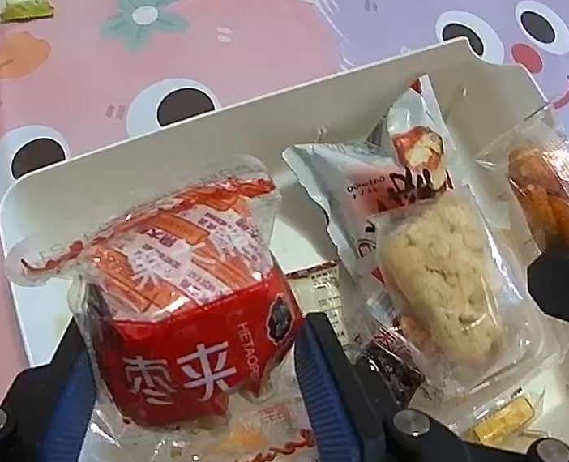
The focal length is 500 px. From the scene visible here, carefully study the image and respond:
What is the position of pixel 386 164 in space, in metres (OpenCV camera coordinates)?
(0.058, -0.037, 0.276)

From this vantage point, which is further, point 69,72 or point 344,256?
point 69,72

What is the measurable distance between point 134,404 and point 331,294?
0.20 m

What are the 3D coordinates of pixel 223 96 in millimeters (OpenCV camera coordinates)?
(-42, -96, 346)

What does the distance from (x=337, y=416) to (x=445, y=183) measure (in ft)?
0.73

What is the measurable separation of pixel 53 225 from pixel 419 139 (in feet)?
0.71

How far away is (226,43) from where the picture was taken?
36.2cm

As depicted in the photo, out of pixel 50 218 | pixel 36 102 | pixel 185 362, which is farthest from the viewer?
pixel 36 102

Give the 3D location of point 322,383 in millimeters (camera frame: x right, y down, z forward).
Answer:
(8, 30, 96)

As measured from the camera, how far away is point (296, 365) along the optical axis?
4.43 inches

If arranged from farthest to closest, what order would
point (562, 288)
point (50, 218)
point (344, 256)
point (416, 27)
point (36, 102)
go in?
point (416, 27), point (36, 102), point (344, 256), point (50, 218), point (562, 288)

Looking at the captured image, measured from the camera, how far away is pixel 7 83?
0.33 m

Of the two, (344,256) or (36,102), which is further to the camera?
(36,102)

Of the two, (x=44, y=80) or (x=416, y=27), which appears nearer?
(x=44, y=80)

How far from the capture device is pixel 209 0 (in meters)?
0.38

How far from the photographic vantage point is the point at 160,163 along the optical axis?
26.1 centimetres

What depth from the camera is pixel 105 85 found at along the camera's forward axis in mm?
340

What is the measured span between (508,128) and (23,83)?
0.36 meters

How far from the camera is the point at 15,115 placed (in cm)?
32.6

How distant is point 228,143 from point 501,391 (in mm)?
221

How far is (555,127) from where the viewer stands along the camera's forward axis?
12.5 centimetres

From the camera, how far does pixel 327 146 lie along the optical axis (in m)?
0.29

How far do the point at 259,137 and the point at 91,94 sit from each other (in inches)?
5.81
